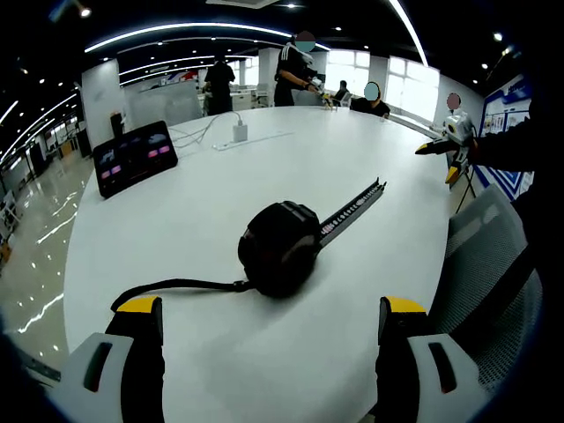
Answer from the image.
Distance from the surface at (x=313, y=118) to the surface at (x=174, y=219)? Report lengths in centimetres. Digits only.
95.5

Who is nearer to the camera, the surface at (x=266, y=98) or the surface at (x=313, y=118)?
surface at (x=313, y=118)

Find the distance between the surface at (x=368, y=340) and the camera. Report lengths in centimetres. Digits only.
15.1

